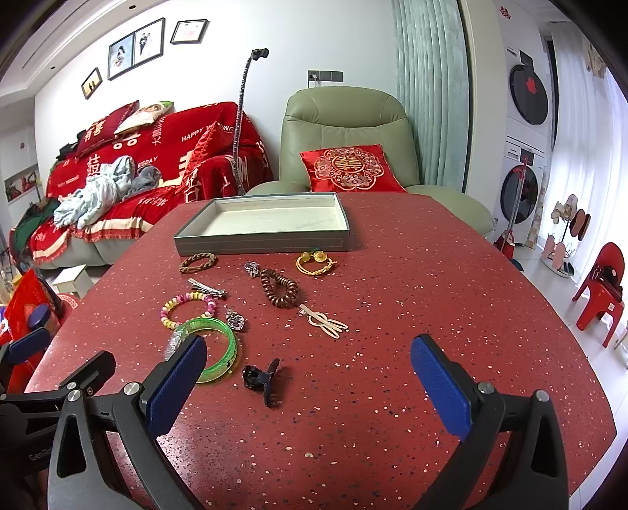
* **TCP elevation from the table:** 0.086 metres
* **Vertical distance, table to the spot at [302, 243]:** 0.016 metres
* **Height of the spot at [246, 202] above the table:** 0.024 metres
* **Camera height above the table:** 0.188 metres
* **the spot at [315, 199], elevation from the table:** 0.021 metres
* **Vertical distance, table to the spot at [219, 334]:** 0.000 metres
